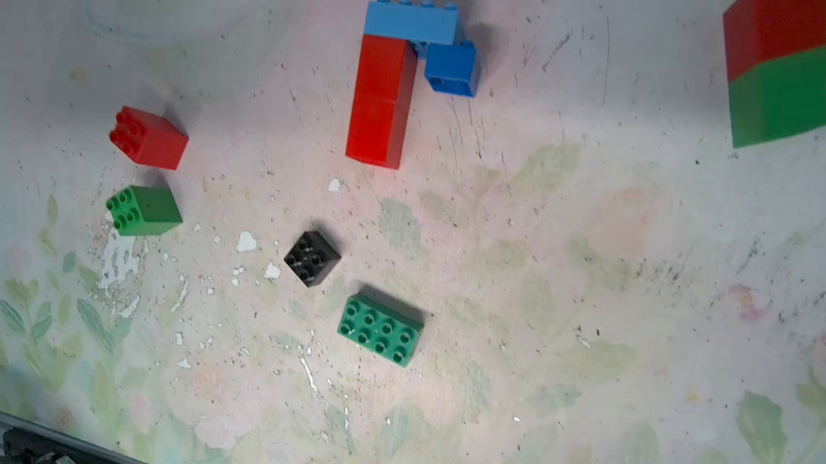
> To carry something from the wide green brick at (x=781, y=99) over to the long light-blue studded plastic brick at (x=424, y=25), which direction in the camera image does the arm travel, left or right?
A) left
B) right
A
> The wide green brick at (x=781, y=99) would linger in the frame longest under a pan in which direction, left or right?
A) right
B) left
A
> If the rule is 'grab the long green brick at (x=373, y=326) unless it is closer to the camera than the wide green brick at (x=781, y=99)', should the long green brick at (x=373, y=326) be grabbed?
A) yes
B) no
A
